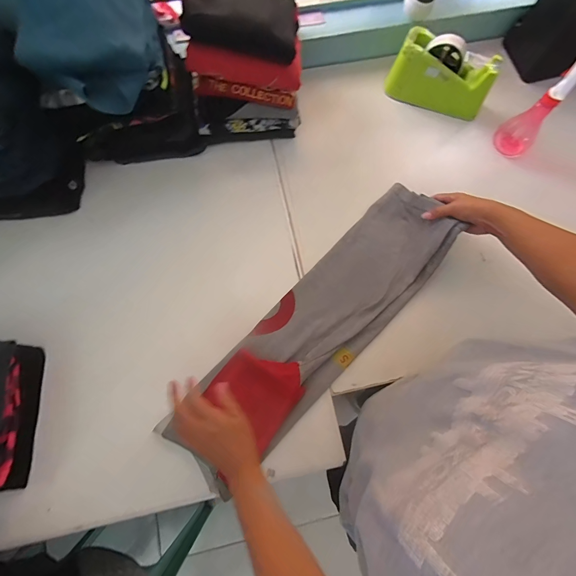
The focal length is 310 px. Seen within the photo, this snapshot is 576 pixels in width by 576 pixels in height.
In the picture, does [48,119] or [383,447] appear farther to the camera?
[48,119]

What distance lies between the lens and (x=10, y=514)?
0.468 metres

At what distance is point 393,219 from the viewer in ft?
1.956

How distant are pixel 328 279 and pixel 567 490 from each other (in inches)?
16.81

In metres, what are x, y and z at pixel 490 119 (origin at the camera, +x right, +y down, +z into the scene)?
(0.450, -0.374, 0.684)

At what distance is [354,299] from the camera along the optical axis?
57.2cm

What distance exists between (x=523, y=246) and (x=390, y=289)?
0.208 m

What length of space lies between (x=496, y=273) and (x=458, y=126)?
332 millimetres

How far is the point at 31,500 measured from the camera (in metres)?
0.480

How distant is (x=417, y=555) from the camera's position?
0.216 m

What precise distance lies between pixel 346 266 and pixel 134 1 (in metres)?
0.523

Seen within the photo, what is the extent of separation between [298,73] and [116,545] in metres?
1.365

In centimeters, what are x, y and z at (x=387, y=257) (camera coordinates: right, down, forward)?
(18.8, -5.8, 58.3)

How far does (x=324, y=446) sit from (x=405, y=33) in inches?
31.42

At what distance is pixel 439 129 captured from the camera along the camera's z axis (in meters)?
0.677

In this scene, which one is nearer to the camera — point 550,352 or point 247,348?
point 550,352

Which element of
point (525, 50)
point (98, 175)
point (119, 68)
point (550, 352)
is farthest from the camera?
point (525, 50)

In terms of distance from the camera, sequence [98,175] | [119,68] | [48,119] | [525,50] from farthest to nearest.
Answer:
[525,50] → [98,175] → [48,119] → [119,68]

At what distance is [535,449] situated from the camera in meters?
0.219

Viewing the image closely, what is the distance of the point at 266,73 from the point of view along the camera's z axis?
52.1cm

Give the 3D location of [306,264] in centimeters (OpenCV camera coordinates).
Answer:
(3.5, -4.5, 58.6)

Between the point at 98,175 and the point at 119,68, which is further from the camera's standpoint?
the point at 98,175

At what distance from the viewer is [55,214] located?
59.1 centimetres
